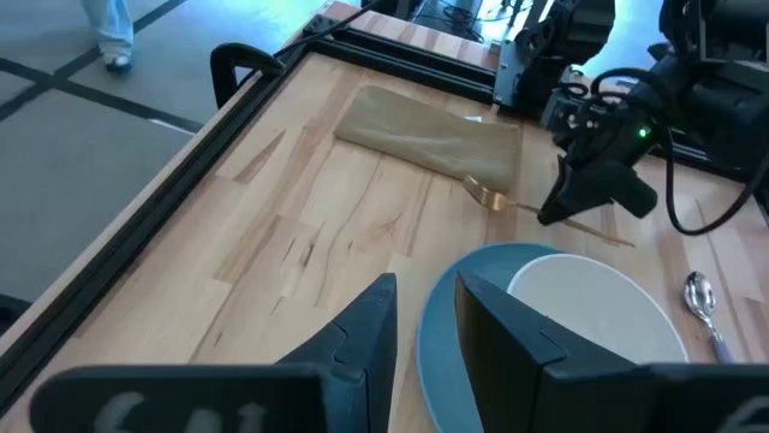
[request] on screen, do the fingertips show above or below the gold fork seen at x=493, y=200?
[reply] In the image, the fingertips are below the gold fork seen at x=493, y=200.
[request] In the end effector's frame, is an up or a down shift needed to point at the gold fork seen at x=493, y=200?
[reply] You'd move down.
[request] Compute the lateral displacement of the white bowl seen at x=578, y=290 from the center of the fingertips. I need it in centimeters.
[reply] It comes to 16.0 centimeters right.
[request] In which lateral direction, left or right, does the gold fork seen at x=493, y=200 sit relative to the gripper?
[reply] Right.
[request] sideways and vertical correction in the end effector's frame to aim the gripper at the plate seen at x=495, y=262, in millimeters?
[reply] Shift 99 millimeters right and 121 millimeters down.
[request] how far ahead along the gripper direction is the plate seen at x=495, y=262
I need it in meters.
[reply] 0.265 meters ahead.
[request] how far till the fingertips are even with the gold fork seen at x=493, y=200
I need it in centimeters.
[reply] 37.1 centimeters or so.
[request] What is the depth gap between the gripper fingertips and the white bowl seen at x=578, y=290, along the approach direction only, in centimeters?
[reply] 20.9 centimeters along the approach axis.
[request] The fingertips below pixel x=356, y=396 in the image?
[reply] No.
